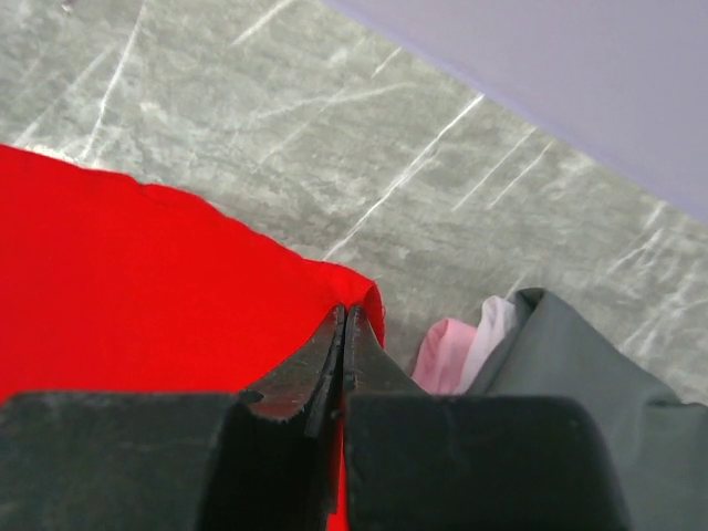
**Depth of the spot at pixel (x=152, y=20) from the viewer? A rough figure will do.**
~29 cm

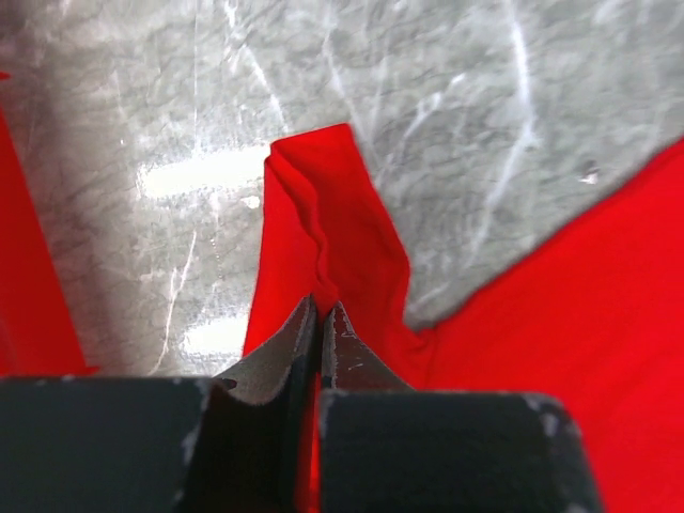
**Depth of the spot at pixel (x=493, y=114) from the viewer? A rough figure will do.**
~21 cm

